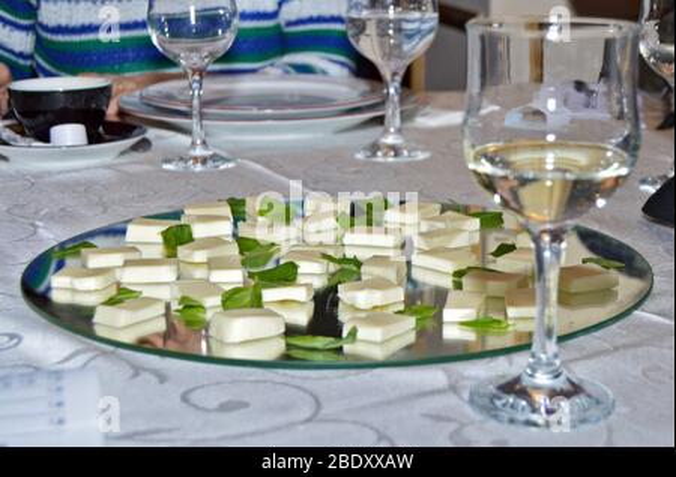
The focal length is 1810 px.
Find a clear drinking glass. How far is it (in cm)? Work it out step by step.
Pixel: (550, 174)
Endpoints: (541, 426), (553, 21)
Apparent size = √((553 − 541)² + (426 − 21)²) = 405 px
Real size ≈ 20.3 cm
Depth = focal length × real size ÷ apparent size = 1810 × 20.3 ÷ 405 = 90.7 cm
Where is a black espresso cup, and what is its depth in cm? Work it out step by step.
Pixel: (60, 104)
Endpoints: (9, 105), (108, 102)
Apparent size = √((108 − 9)² + (105 − 102)²) = 99 px
Real size ≈ 8.0 cm
Depth = focal length × real size ÷ apparent size = 1810 × 8.0 ÷ 99 = 146.3 cm
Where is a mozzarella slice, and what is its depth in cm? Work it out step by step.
Pixel: (245, 324)
Endpoints: (209, 327), (283, 323)
Apparent size = √((283 − 209)² + (327 − 323)²) = 74 px
Real size ≈ 3.9 cm
Depth = focal length × real size ÷ apparent size = 1810 × 3.9 ÷ 74 = 95.4 cm
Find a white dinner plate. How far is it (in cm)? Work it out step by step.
Pixel: (250, 126)
Endpoints: (120, 108), (382, 114)
Apparent size = √((382 − 120)² + (114 − 108)²) = 262 px
Real size ≈ 22.4 cm
Depth = focal length × real size ÷ apparent size = 1810 × 22.4 ÷ 262 = 154.7 cm
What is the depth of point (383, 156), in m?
1.478
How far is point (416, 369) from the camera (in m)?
0.969
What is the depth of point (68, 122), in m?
1.466
